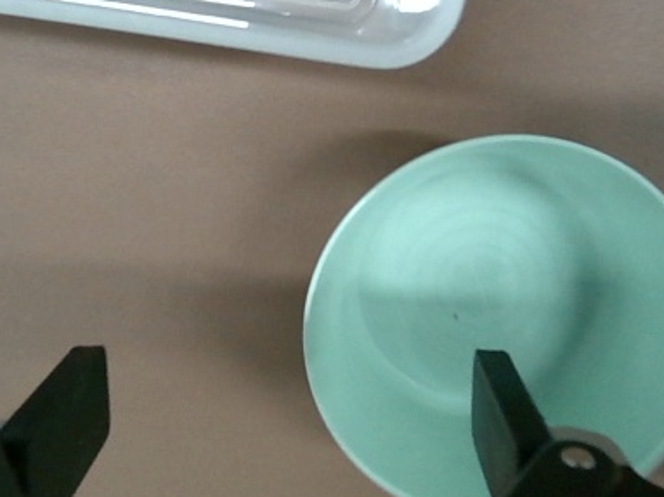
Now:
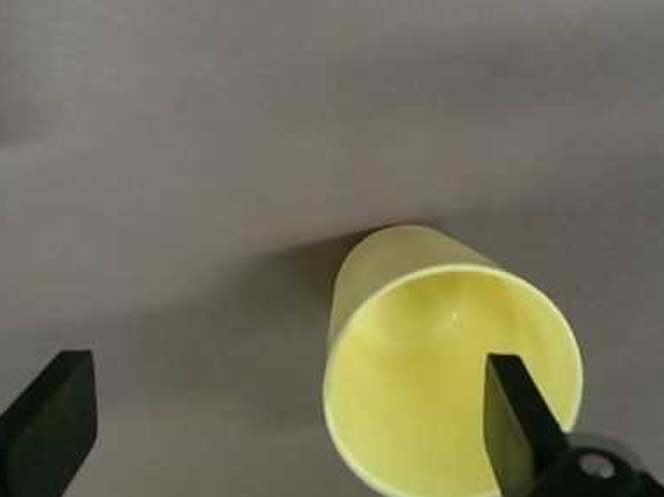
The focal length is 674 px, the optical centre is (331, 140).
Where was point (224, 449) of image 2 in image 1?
hidden
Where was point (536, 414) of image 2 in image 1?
on the gripper
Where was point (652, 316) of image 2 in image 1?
out of view
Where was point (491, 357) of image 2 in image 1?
on the gripper
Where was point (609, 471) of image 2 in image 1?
on the gripper
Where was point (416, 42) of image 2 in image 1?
out of view
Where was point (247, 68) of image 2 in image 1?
out of view
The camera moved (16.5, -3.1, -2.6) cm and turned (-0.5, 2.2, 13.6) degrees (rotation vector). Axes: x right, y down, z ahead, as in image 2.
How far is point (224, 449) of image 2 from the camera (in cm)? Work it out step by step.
Match in image 1: hidden, so can't triangulate
Depth by eye: about 28.0 cm
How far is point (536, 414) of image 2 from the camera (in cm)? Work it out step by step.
Match in image 1: it moves with the camera, so can't triangulate
Depth by eye: about 12.2 cm
